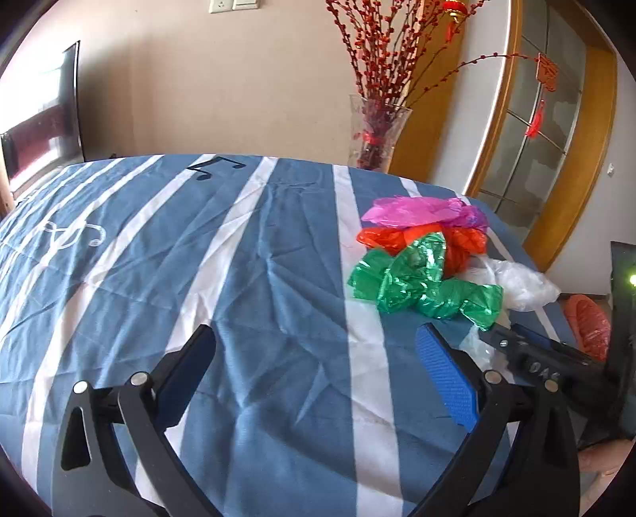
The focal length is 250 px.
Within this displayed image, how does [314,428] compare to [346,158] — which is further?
[346,158]

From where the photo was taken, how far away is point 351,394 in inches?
5.51

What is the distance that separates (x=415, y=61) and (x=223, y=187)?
0.465 metres

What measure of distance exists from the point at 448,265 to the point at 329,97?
2.249 feet

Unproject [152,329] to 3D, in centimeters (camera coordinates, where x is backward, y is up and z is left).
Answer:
(-14.8, -5.2, 12.3)

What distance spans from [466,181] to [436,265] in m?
0.843

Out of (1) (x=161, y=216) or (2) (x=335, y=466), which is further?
(1) (x=161, y=216)

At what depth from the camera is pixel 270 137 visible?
75.0 centimetres

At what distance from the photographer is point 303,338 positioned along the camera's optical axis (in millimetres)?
167

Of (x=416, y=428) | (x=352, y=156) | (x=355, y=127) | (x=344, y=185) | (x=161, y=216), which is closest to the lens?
(x=416, y=428)

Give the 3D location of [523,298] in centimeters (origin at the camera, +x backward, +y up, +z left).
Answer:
(-17.4, -3.7, -20.4)

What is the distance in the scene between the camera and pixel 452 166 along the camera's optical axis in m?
0.780

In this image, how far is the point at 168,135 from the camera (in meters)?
0.716

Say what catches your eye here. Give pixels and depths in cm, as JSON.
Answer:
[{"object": "striped cloth", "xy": [158, 258], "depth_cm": 20.2}, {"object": "green bag", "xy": [425, 282], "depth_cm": 19.5}, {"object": "pink bag", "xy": [425, 210], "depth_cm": 24.6}]

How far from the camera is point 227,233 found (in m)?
0.244

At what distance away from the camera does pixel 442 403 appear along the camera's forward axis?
136mm

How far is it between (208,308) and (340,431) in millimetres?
130

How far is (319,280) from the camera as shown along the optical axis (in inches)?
8.35
